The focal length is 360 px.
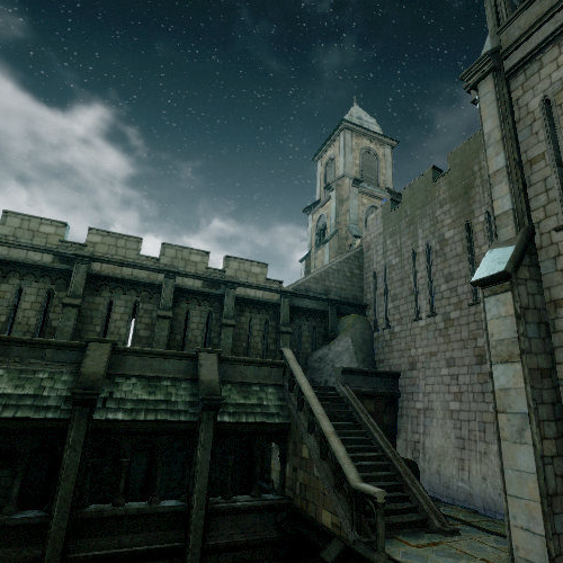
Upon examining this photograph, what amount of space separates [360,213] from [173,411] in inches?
821

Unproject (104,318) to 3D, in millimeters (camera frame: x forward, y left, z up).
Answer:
(15526, 7395, -1585)

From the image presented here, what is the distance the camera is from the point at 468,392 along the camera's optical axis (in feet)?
41.5

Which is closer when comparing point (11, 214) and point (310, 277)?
point (11, 214)

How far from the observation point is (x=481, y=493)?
11.1 m

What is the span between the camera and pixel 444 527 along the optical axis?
9.13m

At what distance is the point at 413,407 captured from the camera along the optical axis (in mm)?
14959

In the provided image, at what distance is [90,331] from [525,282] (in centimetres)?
1534

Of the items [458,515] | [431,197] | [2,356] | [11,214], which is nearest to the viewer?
[458,515]

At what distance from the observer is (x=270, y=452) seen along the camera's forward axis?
14460 millimetres

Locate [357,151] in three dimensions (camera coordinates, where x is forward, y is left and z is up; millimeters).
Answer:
(30414, -6476, 10832)

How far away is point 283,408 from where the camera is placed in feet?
42.9

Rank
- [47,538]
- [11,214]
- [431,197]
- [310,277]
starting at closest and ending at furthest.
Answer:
1. [47,538]
2. [11,214]
3. [431,197]
4. [310,277]

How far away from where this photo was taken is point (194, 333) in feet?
54.8

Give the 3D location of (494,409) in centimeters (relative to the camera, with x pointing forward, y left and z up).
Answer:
(737, -459, -275)

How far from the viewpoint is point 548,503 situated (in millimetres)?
6217

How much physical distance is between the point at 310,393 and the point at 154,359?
18.2ft

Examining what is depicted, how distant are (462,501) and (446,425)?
2.54 meters

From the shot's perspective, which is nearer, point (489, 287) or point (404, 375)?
point (489, 287)

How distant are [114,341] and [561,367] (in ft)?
41.0

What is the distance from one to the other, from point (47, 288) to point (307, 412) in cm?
1154

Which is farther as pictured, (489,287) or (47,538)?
(47,538)

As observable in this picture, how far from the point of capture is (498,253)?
8275 mm
